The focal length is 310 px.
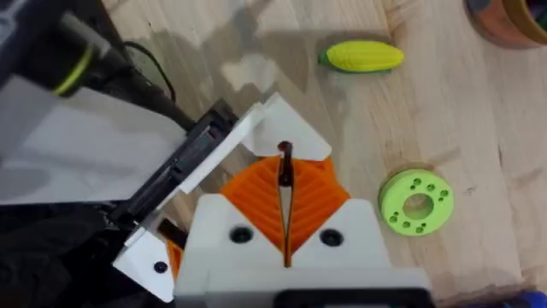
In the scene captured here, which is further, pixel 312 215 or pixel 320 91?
pixel 320 91

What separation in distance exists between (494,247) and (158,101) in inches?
17.85

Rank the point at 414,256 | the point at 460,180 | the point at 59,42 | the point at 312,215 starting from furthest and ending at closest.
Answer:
the point at 414,256, the point at 460,180, the point at 312,215, the point at 59,42

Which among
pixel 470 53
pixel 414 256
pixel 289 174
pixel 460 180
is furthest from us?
pixel 414 256

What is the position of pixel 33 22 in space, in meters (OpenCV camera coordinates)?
(-0.057, -0.030, 0.074)

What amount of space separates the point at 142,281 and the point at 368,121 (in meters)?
0.281

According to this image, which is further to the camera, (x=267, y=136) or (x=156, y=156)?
(x=267, y=136)

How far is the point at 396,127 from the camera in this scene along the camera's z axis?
0.370 meters

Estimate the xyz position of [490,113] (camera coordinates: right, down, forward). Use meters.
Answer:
(0.248, -0.042, 0.364)

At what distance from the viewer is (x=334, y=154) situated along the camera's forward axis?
1.249 feet

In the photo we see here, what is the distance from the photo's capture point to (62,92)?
9.0cm

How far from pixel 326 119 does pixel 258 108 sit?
7.62 inches

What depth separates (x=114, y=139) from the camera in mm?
146

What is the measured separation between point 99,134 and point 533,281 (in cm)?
55.1

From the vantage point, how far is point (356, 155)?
0.380 m

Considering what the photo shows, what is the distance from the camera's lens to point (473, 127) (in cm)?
36.9

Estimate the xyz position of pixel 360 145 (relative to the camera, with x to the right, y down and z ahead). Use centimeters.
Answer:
(10.0, -0.5, 37.7)

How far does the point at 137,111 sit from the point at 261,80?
216 mm

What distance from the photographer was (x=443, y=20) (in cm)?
33.6

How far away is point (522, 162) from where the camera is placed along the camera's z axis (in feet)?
1.249

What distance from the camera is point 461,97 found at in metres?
0.359

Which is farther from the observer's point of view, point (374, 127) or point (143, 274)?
point (374, 127)

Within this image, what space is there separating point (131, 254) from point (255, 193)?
11.0cm
